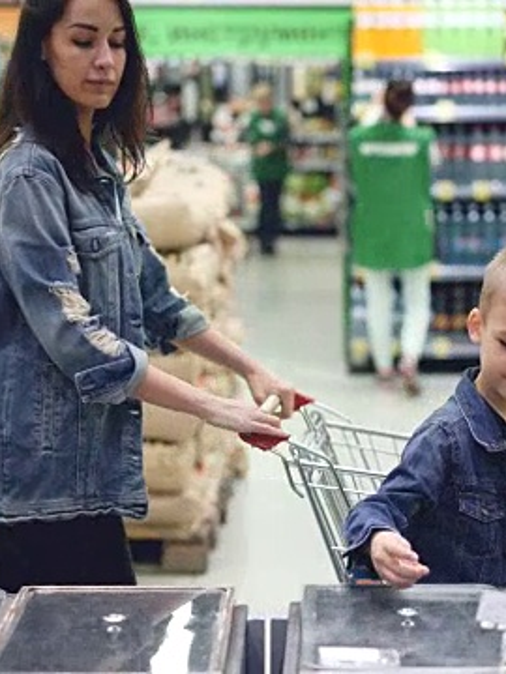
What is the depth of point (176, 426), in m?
5.520
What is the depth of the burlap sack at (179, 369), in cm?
558.2
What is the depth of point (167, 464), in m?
5.539
